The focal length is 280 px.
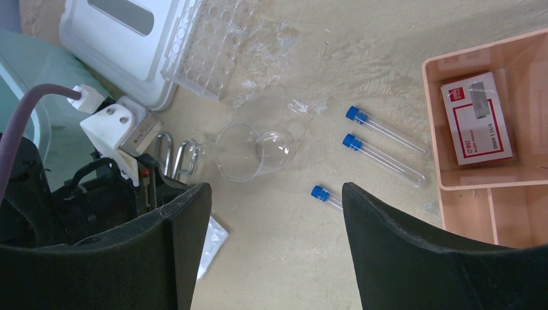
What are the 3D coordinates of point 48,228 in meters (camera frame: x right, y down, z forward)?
(-0.179, 0.054, 0.215)

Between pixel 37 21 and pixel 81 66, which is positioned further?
pixel 37 21

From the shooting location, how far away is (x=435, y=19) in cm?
24.6

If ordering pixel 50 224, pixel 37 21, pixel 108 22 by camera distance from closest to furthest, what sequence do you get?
pixel 50 224 → pixel 108 22 → pixel 37 21

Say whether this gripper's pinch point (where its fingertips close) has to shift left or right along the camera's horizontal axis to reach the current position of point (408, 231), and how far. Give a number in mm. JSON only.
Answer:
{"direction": "right", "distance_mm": 40}

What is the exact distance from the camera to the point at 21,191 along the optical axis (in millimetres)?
186

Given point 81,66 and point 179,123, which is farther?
point 81,66

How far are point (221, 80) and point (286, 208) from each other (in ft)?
0.59

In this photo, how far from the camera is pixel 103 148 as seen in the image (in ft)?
0.80

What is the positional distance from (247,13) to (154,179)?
0.22 m

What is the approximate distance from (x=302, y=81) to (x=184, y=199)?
0.23 m

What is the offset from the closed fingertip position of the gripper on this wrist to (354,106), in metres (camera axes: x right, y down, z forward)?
(0.078, -0.069, 0.135)

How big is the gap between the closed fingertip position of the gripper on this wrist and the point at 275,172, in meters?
0.18

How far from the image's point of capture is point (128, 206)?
10.45 inches

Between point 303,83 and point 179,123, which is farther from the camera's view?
point 179,123

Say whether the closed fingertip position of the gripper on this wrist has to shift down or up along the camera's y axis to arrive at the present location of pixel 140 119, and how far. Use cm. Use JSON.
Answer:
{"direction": "up", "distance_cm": 4.9}

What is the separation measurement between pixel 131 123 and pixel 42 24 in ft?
1.68

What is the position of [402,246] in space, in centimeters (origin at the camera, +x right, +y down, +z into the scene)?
(3.4, 2.4, 7.8)

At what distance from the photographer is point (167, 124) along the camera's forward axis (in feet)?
1.33

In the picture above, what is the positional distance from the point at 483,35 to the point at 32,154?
1.170 ft

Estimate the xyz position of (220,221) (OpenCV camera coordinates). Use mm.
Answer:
(-79, 82, 374)

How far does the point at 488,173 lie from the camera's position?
0.675 feet

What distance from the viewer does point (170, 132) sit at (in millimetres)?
405

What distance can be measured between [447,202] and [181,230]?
0.698 ft

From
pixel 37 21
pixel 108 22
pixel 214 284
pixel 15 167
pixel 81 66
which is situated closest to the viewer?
pixel 15 167

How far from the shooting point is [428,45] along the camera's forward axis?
25.0 centimetres

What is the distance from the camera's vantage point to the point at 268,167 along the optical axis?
0.34 metres
